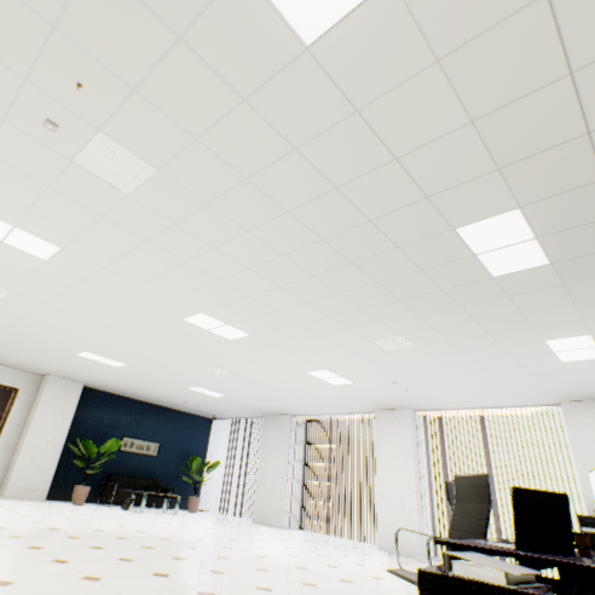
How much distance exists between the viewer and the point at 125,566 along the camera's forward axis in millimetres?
4138

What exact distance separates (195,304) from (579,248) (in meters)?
4.24

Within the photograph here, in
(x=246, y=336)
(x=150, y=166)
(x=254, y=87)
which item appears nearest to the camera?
(x=254, y=87)

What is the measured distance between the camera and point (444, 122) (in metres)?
2.45

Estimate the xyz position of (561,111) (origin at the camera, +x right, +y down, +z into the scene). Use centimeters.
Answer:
(154, -109, 235)

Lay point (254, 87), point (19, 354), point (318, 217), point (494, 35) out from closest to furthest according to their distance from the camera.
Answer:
point (494, 35) < point (254, 87) < point (318, 217) < point (19, 354)

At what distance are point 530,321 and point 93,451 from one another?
35.3ft

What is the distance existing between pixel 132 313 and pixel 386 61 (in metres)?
4.98

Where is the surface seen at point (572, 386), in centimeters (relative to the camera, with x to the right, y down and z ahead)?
(467, 150, 712)

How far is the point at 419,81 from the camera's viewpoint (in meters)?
2.21

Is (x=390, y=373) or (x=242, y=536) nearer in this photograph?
(x=390, y=373)

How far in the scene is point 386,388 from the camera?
8384 mm

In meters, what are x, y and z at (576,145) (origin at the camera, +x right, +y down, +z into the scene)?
(1.76, -0.97, 2.57)

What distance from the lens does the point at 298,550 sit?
7131 mm

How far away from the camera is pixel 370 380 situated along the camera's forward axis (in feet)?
26.0

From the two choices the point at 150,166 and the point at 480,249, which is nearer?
the point at 150,166

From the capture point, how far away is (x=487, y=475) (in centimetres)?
319

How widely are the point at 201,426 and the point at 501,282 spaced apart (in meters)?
12.5

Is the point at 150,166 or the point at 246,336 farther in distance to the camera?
the point at 246,336

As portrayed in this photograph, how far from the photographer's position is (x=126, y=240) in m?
3.90

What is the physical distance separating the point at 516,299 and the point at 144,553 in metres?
5.46

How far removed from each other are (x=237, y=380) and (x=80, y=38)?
766 cm

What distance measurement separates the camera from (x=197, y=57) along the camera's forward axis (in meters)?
2.12
